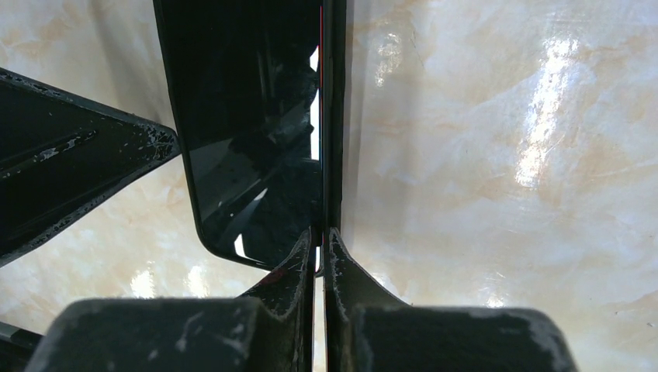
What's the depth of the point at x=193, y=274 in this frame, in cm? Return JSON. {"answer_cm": 21}
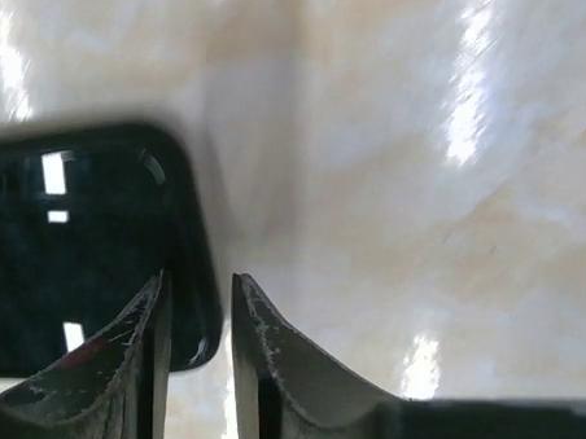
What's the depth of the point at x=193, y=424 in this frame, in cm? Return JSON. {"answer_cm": 19}
